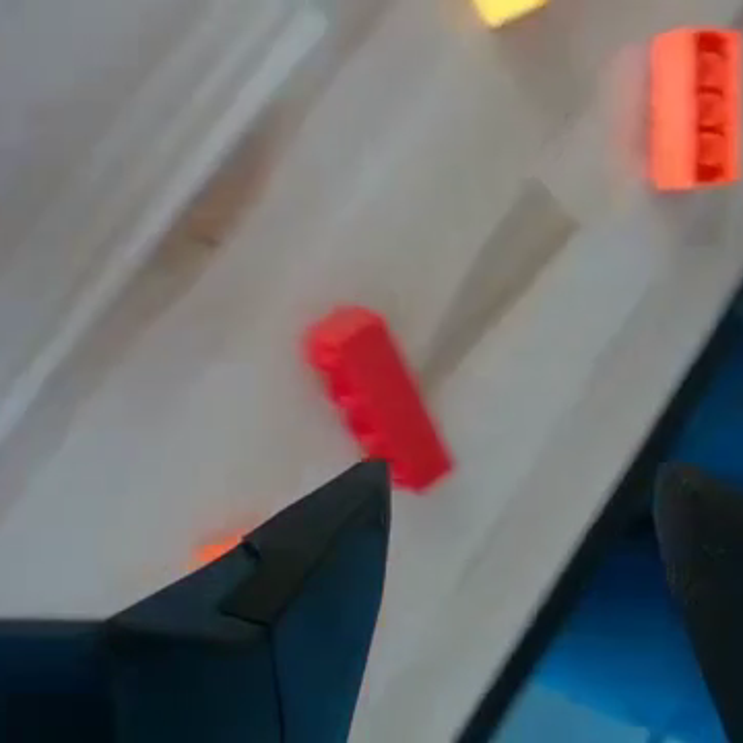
(1) Should the small orange block seen at column 696, row 75 be slid right or left to be centred horizontally, assuming the camera doesn't move?
Solution: Left.
(2) To put the small orange block seen at column 696, row 75 where the long red block seen at column 356, row 360 is, should it go right or left in the photo?
Solution: Left.
(3) To bring the small orange block seen at column 696, row 75 over to the long red block seen at column 356, row 360, does the robot need to move it down or up in the image?
Solution: Down.
